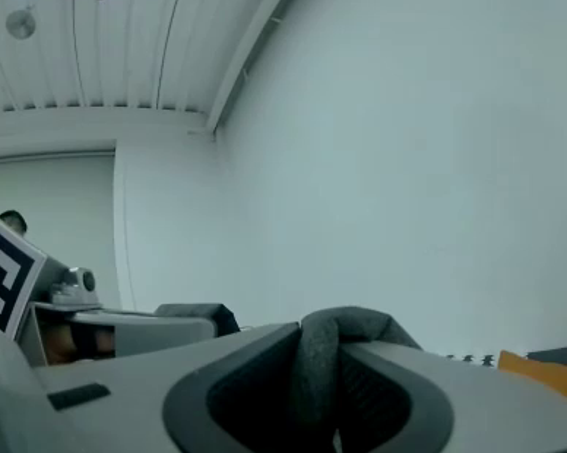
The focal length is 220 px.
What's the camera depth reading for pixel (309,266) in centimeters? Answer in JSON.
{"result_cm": 118.1}
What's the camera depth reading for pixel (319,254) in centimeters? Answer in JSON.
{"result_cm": 110.6}
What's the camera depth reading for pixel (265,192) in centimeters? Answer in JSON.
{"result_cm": 151.5}
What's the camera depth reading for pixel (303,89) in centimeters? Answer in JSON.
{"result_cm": 111.1}
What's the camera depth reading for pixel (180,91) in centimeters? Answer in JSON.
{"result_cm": 184.5}
